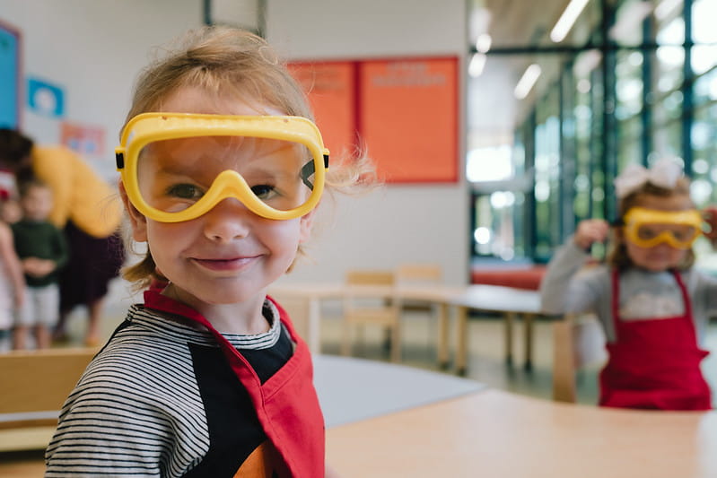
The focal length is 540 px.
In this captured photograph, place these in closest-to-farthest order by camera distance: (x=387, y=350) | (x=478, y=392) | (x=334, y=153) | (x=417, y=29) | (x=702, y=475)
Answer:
(x=702, y=475) < (x=334, y=153) < (x=478, y=392) < (x=387, y=350) < (x=417, y=29)

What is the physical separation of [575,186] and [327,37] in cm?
406

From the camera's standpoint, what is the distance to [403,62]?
666 cm

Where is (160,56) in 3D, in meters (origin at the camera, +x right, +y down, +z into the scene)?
(-0.30, -0.27, 0.81)

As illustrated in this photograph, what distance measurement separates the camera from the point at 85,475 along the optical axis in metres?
0.54

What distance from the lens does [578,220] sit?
7379 mm

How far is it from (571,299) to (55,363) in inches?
65.0

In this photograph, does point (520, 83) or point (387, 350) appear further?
point (520, 83)

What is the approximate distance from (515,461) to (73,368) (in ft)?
2.92

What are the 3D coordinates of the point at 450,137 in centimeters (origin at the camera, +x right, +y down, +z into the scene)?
(113, -124, 660)

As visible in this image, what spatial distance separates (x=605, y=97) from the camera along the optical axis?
21.7 ft

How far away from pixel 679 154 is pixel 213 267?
661 cm

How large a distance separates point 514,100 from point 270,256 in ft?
34.0

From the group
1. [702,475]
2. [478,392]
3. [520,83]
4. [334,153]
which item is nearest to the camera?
[702,475]

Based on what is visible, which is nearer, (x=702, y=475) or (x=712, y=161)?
(x=702, y=475)

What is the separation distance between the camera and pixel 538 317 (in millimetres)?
6754

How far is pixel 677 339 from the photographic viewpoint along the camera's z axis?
6.04 feet

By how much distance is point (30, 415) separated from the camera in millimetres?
1107

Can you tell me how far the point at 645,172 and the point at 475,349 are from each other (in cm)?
360

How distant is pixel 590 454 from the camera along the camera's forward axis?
1.04 metres

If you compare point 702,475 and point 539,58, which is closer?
point 702,475

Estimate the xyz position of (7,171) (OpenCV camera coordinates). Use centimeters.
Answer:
(-246, -47, 377)

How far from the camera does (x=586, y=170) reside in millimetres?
7453
